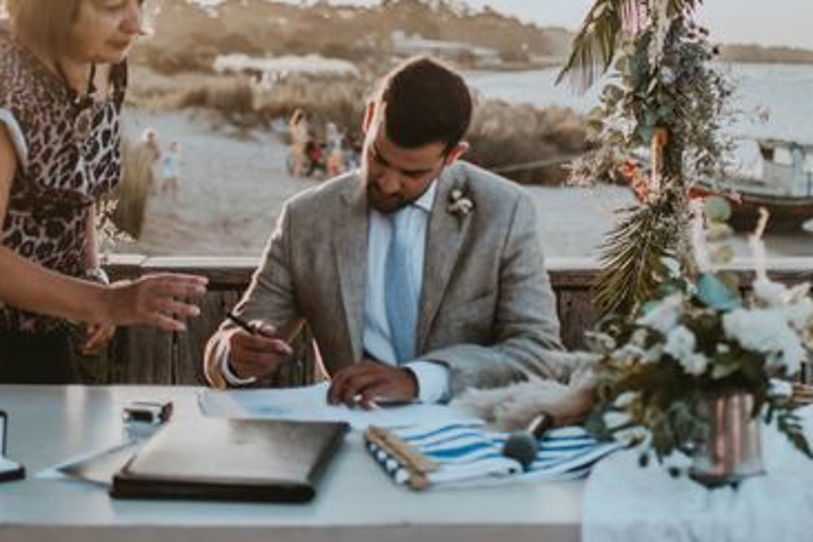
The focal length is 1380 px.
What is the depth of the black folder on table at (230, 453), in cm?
178.5
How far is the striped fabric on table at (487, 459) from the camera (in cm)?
187.0
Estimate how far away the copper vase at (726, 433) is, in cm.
173.7
